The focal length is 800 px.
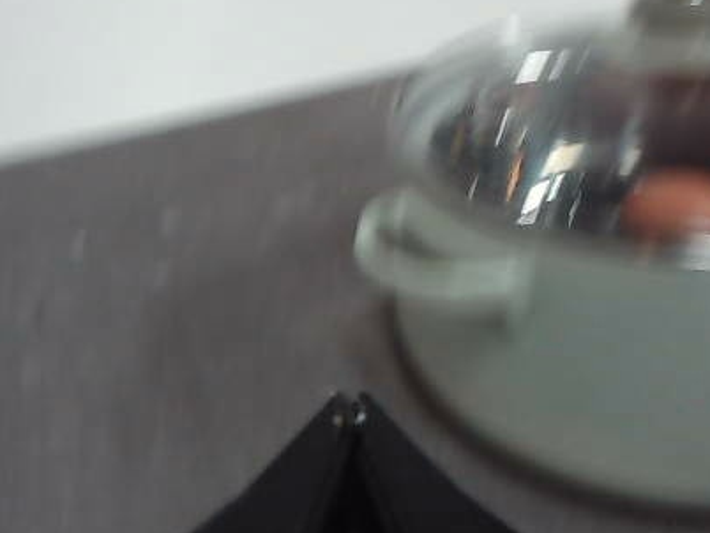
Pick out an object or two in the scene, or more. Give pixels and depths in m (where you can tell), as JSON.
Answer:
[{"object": "pot", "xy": [656, 346], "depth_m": 0.258}, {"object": "lid", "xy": [656, 99]}, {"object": "reddish-brown egg", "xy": [686, 203], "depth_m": 0.385}]

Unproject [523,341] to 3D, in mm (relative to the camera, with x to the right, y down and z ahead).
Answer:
(60, 27, 284)

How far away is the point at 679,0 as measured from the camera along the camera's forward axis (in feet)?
0.97

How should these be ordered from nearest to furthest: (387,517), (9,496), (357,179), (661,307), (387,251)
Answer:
(387,517), (661,307), (387,251), (9,496), (357,179)

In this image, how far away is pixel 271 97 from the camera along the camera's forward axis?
0.78 metres

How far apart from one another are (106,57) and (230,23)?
0.374 ft

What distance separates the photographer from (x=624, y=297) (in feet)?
0.83

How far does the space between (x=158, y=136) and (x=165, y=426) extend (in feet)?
1.28

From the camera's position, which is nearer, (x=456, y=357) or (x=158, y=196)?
(x=456, y=357)

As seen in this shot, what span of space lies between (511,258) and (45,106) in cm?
56.6

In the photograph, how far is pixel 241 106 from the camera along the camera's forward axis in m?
0.77

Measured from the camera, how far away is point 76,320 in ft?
1.63

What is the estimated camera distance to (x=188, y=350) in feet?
1.51

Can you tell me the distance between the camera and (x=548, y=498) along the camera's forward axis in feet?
1.11

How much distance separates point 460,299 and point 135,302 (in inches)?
11.53

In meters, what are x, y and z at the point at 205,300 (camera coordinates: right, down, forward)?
(-0.093, 0.021, 0.499)

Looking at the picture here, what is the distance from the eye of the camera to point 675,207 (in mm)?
385

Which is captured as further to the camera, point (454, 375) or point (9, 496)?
point (9, 496)
